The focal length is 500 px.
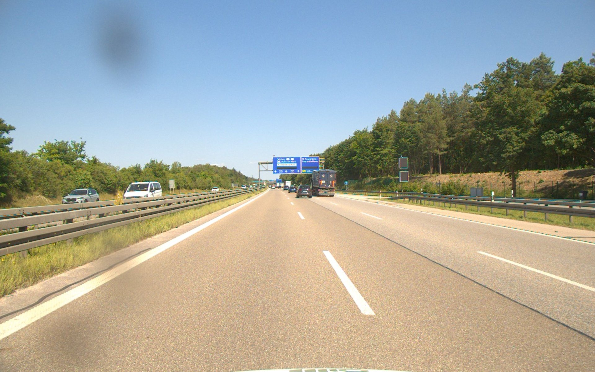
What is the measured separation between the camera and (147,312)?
235 inches

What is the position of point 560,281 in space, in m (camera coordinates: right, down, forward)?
(4.18, 1.52, 8.12)

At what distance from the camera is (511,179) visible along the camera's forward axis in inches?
2373

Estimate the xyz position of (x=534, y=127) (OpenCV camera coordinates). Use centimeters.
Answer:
(2678, -606, 5780)

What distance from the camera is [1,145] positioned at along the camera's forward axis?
52.4 metres

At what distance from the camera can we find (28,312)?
5941mm

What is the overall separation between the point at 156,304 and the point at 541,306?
4937 mm

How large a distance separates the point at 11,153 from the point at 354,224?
55502 millimetres

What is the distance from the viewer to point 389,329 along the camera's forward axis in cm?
540

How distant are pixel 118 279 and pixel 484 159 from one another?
5777cm

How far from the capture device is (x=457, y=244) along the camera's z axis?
13.1 meters

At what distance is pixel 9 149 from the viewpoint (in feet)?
170

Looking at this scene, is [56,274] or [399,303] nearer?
[399,303]

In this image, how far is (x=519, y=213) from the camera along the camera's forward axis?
28.0 m

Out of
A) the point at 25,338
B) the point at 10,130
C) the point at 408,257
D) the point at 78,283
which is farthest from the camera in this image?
the point at 10,130

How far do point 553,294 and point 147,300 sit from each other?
18.5ft

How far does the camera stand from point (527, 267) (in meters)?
9.55

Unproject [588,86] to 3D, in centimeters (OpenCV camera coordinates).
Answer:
(2758, -882, 4818)

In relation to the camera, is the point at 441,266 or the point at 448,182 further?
the point at 448,182

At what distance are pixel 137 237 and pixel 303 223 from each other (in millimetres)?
8058

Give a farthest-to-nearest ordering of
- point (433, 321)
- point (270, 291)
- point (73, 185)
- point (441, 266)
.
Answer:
point (73, 185)
point (441, 266)
point (270, 291)
point (433, 321)

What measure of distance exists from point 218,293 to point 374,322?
2479 mm
